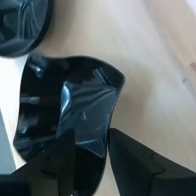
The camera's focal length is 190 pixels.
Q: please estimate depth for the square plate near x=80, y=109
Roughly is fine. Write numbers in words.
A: Eleven centimetres.
